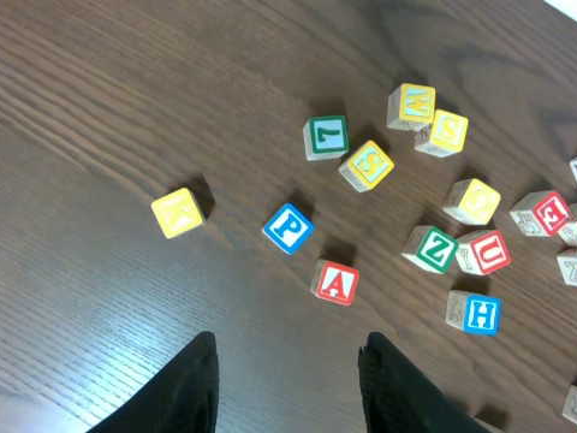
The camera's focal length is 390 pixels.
<question>Swiping on a touchscreen showing this image from the blue block near [287, 229] straight over to the yellow block near [176, 208], would the swipe go left or right?
A. right B. left</question>
<answer>B</answer>
<question>If the arm swaps the places of the yellow block near [176, 208] and the blue block near [287, 229], which way does the blue block near [287, 229] travel in the image, right or left?
A. left B. right</question>
<answer>A</answer>
